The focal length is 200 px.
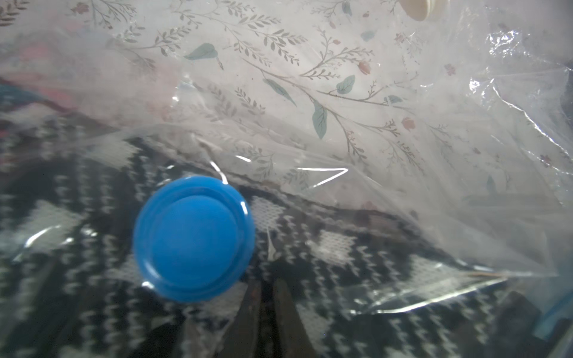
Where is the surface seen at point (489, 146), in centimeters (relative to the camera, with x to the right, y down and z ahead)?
(23.0, -3.0, 21.5)

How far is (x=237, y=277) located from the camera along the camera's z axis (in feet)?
0.301

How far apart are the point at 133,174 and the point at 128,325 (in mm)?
66

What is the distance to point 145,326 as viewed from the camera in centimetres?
9.2

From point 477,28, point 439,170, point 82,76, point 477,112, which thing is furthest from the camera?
point 477,28

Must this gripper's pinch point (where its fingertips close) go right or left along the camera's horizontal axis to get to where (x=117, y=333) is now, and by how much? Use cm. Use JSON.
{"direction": "left", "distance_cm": 7.0}

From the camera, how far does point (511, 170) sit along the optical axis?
0.688 feet

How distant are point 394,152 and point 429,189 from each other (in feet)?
0.147

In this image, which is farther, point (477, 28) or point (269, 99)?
point (477, 28)

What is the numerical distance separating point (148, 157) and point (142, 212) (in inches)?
1.50

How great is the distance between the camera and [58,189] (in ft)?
0.313

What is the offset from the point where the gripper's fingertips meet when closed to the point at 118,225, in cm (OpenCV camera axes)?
(-7.7, -2.8, 0.3)

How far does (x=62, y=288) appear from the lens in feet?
0.287

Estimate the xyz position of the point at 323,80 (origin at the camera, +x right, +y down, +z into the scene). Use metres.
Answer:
(0.048, -0.093, 0.204)

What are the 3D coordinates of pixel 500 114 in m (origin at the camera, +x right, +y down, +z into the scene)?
(0.260, -0.068, 0.231)

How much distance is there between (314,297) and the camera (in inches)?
4.28

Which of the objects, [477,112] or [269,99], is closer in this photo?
[269,99]

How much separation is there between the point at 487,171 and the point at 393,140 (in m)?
0.104

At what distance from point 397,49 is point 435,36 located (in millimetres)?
63

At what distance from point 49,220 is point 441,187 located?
281mm

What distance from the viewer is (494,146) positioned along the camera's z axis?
0.708 ft

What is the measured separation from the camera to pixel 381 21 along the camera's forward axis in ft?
0.793

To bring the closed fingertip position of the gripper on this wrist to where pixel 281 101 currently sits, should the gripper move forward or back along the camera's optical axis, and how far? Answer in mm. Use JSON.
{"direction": "forward", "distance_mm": 94}

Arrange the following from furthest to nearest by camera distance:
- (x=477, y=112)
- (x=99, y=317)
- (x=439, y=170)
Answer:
(x=477, y=112) → (x=439, y=170) → (x=99, y=317)

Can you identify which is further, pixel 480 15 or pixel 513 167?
pixel 480 15

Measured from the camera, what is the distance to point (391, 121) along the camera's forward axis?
204 millimetres

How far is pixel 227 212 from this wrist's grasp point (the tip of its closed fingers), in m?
0.042
